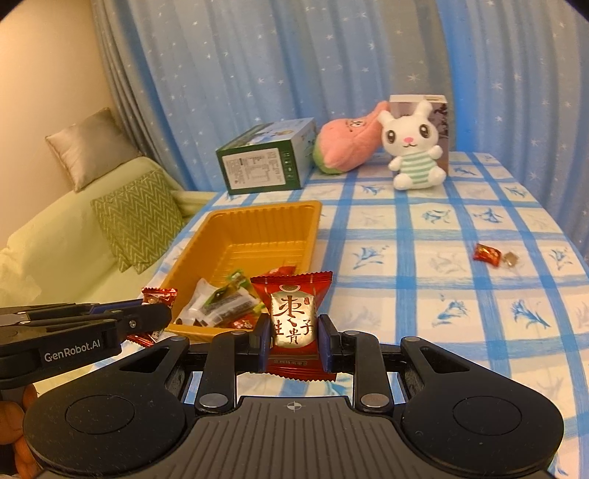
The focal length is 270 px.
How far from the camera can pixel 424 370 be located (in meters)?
0.067

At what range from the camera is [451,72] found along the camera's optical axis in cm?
56.4

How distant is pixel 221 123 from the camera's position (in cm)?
111.5

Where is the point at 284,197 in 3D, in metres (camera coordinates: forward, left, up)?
(0.634, 0.021, 0.134)

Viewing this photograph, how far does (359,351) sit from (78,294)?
1.456m

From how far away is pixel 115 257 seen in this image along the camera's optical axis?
1.193 meters

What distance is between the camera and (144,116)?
1212 mm

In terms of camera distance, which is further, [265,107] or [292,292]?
[265,107]

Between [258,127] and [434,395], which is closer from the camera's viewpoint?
[434,395]

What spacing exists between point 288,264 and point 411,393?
1.260 feet

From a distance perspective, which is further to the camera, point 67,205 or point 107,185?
point 107,185

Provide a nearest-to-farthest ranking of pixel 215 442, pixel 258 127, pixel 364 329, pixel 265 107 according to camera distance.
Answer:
1. pixel 215 442
2. pixel 364 329
3. pixel 258 127
4. pixel 265 107

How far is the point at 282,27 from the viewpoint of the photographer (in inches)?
28.13

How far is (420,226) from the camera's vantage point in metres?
0.447

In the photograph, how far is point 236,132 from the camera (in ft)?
3.619

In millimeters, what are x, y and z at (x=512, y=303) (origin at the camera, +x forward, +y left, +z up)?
(282, -298, -65)

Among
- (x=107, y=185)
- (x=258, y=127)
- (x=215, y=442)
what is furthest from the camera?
(x=107, y=185)

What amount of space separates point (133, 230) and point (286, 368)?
48.27 inches

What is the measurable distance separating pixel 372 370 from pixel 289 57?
1.019 metres

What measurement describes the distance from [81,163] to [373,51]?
137.5 cm

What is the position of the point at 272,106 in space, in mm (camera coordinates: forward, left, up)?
(904, 73, 544)

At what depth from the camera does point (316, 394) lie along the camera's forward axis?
27.1 cm

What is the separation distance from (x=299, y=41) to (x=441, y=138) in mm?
596
